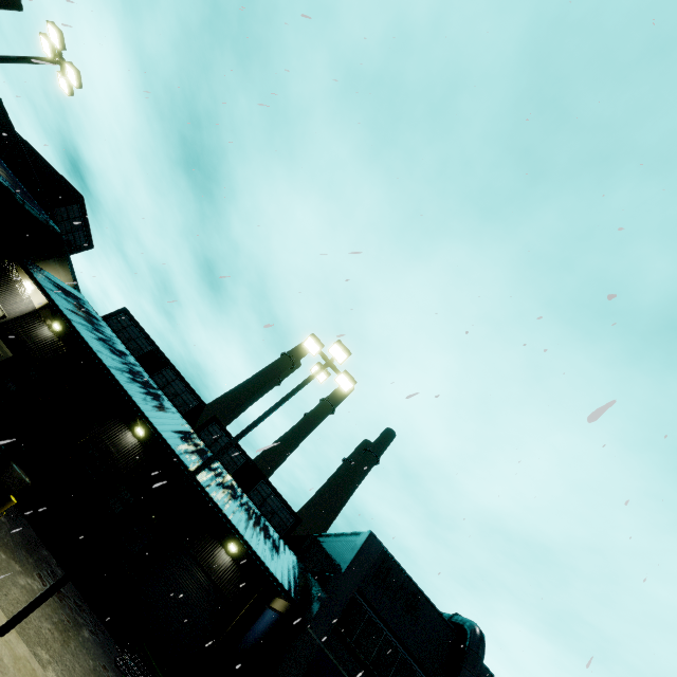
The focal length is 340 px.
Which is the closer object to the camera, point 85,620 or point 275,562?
point 85,620

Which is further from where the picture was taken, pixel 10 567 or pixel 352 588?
pixel 352 588

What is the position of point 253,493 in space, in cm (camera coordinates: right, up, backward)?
(-657, -1195, -2611)

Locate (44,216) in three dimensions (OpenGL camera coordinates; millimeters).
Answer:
(-16612, 6914, -19156)

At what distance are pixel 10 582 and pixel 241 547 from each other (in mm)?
14789

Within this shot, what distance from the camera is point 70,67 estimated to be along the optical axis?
1359cm

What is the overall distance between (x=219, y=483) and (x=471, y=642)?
50.0 ft

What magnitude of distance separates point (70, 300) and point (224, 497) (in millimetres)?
15231

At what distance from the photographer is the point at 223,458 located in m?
26.4

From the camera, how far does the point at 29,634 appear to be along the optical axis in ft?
25.3

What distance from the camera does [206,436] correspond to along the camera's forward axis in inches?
1049

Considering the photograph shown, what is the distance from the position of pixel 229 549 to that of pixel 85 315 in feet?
56.4

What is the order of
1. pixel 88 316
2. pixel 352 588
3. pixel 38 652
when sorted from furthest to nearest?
pixel 88 316, pixel 352 588, pixel 38 652

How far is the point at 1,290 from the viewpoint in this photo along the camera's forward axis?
2002 cm

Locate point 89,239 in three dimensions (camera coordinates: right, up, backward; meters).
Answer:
(-18.64, 7.40, -25.33)

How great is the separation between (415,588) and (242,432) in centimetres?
1456

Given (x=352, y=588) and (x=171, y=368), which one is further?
(x=171, y=368)

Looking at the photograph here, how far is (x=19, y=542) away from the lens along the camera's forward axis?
1127 centimetres

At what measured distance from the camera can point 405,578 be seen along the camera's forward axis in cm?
1769

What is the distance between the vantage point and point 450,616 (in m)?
18.9

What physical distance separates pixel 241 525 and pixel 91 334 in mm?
13626

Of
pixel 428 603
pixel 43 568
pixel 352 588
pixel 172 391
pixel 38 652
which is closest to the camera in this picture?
pixel 38 652

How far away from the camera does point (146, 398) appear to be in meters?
19.6
